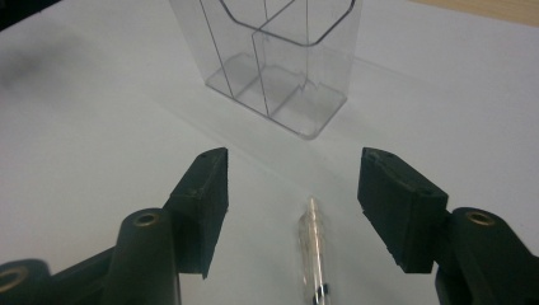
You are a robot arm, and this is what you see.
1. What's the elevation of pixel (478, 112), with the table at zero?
approximately 0.0 centimeters
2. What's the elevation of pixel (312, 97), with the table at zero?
approximately 4.7 centimeters
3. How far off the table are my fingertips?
approximately 8.0 centimeters
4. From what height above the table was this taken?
approximately 17.7 centimeters
